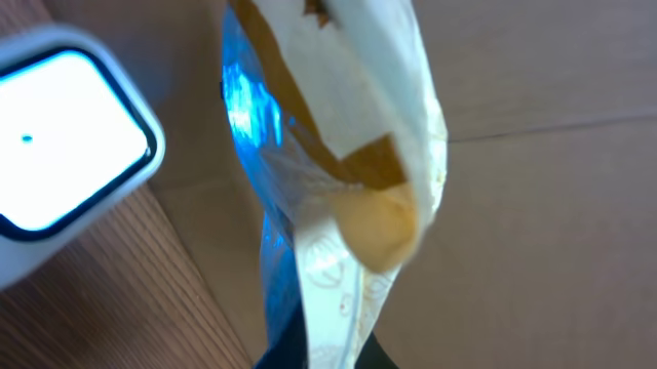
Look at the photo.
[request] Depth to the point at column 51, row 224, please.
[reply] 162 millimeters.
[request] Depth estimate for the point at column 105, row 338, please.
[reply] 243 millimeters.
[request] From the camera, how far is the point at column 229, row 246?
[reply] 328 millimeters.
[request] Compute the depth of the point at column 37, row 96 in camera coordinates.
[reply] 155 millimeters.
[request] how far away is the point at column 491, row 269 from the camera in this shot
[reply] 270 millimeters.
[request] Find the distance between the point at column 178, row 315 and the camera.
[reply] 305 millimeters.
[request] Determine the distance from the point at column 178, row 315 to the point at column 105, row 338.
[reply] 68 millimeters.
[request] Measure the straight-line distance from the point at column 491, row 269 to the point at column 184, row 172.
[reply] 273 millimeters.
